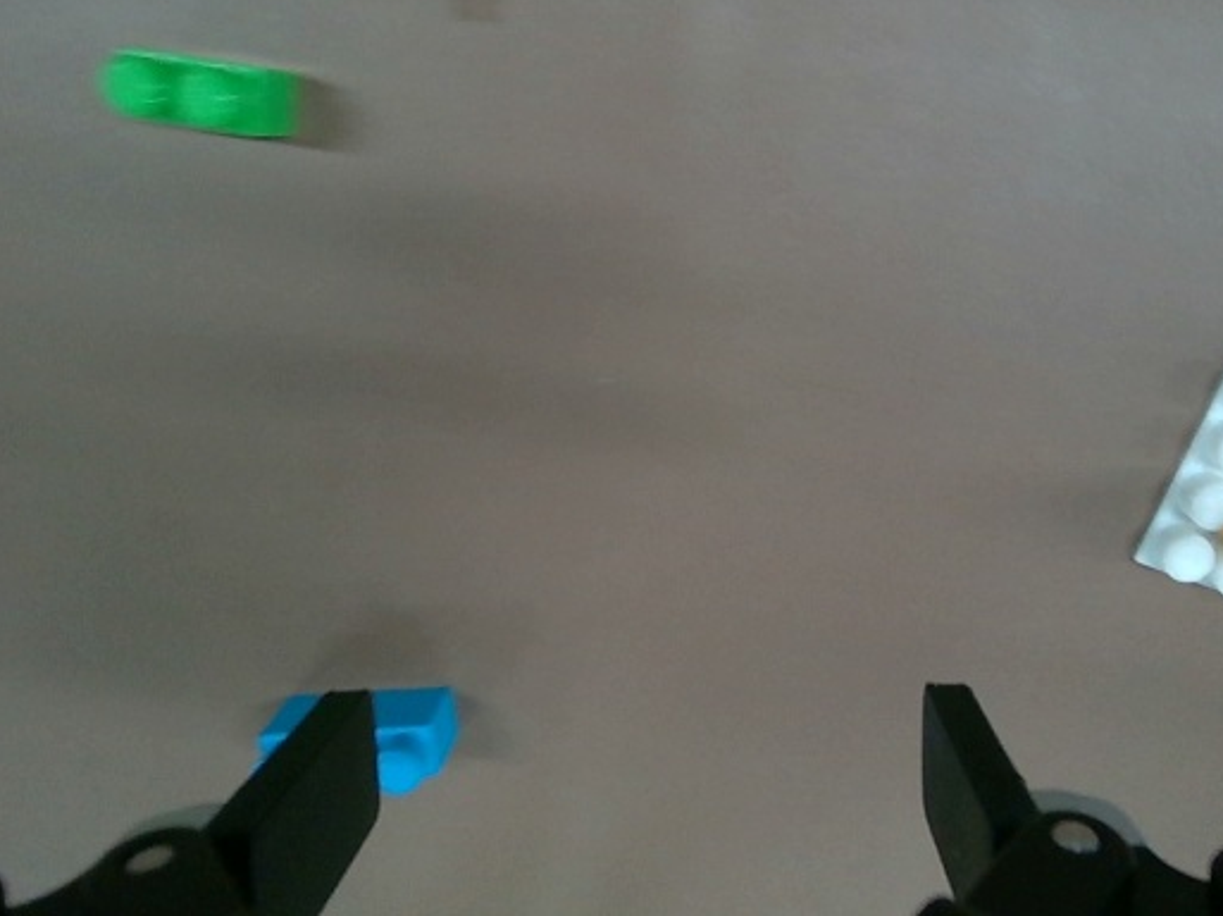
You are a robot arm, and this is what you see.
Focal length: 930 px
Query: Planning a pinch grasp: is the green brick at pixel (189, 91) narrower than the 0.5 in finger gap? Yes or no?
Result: No
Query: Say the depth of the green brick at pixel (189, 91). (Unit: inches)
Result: 15.9
